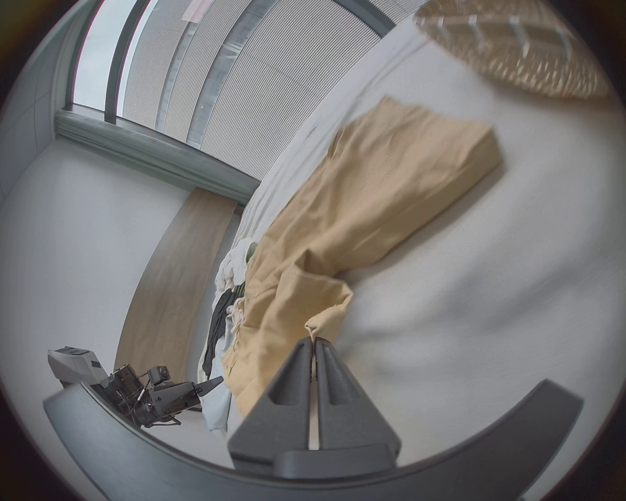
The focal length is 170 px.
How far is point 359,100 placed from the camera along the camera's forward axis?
28.1 cm

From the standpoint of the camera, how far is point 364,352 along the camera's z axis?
0.384 ft

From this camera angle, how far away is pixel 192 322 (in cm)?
76.9

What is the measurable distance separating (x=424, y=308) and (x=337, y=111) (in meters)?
0.499

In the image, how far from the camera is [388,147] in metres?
0.150

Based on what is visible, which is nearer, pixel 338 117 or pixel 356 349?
pixel 356 349

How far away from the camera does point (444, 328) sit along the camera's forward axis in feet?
0.252

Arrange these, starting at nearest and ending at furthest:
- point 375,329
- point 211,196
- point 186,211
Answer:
point 375,329
point 186,211
point 211,196

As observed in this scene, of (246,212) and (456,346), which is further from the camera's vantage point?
(246,212)

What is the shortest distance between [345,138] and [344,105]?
0.832ft

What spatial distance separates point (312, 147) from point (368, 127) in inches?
10.30

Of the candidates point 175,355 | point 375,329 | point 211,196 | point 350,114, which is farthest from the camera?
point 211,196

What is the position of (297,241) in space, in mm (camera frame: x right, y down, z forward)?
(-19, -12, 218)

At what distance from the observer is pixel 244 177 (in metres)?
1.201

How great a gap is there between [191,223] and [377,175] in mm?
1272

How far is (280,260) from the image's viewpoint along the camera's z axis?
0.244 m

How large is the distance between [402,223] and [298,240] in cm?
13.6

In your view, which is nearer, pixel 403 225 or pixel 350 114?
pixel 403 225

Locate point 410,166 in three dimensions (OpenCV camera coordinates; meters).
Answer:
(0.072, -0.062, 0.106)

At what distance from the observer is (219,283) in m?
0.581

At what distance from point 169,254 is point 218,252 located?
337 mm

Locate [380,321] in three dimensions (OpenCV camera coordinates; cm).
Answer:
(5.1, 5.3, 11.7)

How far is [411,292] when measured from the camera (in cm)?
10.3
